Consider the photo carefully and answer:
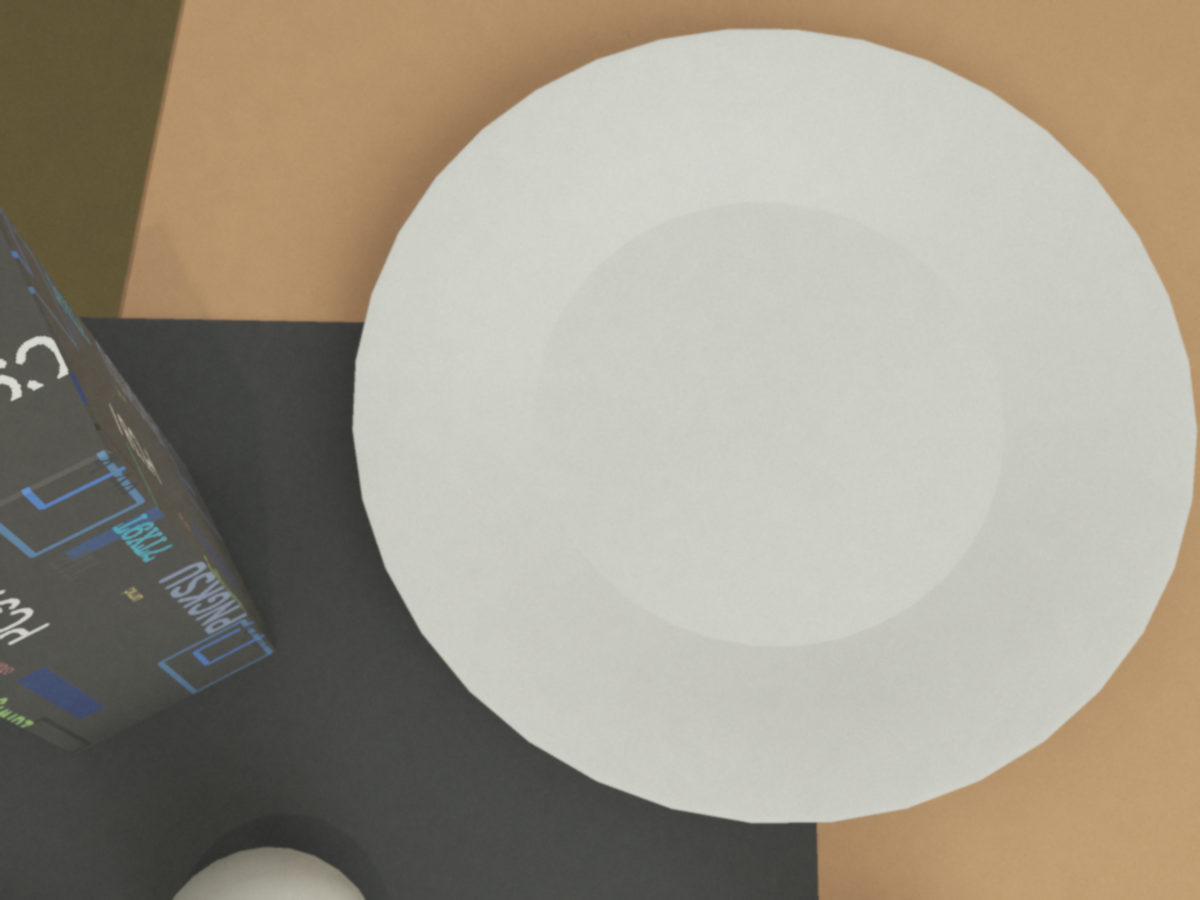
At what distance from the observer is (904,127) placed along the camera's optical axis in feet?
1.90

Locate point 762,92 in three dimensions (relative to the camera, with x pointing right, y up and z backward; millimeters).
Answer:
(55, 121, -583)

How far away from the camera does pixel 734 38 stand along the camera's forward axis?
1.911ft

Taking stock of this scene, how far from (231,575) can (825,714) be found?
0.599ft

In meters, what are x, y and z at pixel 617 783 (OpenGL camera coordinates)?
(0.005, -0.097, -0.503)

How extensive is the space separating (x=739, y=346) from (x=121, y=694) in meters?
0.22

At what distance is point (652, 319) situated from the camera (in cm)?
56.9

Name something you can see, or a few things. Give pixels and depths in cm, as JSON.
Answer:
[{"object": "plate", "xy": [774, 426], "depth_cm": 55.8}]

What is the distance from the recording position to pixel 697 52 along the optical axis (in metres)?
0.58

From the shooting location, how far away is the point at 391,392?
0.54 metres

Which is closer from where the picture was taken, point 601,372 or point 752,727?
point 752,727

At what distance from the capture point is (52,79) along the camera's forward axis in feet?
4.79

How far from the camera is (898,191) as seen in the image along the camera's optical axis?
58.0cm

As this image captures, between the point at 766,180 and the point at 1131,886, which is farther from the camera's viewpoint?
the point at 766,180

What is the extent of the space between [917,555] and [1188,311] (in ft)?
0.42

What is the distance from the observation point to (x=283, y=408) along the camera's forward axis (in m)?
0.56

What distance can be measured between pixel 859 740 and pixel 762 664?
1.50 inches

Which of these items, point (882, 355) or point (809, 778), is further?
point (882, 355)
